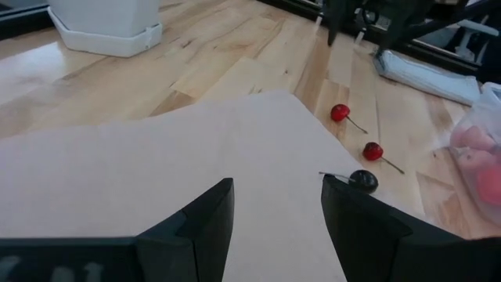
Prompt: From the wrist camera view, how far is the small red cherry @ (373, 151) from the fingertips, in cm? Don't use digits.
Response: Twenty-one centimetres.

